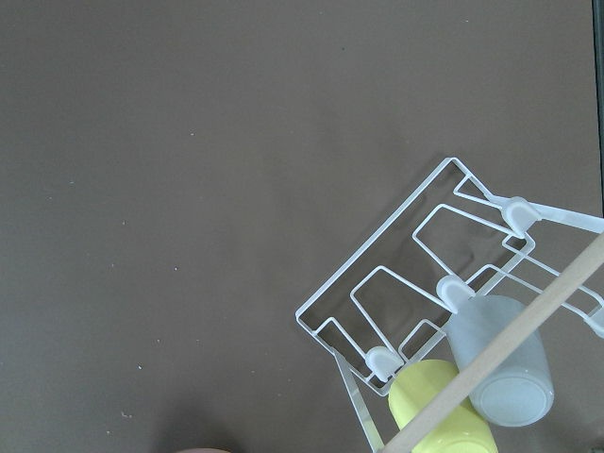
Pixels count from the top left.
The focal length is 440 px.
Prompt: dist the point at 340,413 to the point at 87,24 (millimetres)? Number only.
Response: 459

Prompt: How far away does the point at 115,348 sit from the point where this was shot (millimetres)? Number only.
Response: 443

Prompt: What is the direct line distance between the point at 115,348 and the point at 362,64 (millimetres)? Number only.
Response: 372

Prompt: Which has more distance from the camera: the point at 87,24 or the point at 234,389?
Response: point at 234,389

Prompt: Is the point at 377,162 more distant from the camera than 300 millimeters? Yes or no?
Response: yes

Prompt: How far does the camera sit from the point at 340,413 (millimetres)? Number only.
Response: 475

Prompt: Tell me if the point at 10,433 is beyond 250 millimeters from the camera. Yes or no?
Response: yes

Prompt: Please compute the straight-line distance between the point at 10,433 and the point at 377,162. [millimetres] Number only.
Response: 465

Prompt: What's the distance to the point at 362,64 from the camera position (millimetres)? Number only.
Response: 420

